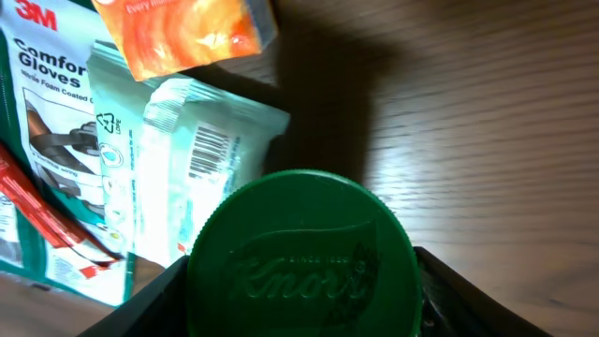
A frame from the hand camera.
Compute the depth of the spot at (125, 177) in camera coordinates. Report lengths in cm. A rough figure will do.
It's 14 cm away.

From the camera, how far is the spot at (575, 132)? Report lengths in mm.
118 mm.

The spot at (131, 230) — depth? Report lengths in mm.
Somewhere near 160 mm.

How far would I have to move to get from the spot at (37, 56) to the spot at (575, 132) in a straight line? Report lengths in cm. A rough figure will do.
roughly 22 cm

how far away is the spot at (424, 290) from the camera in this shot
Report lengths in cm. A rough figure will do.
I'd say 8 cm.

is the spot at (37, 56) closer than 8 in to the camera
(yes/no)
yes

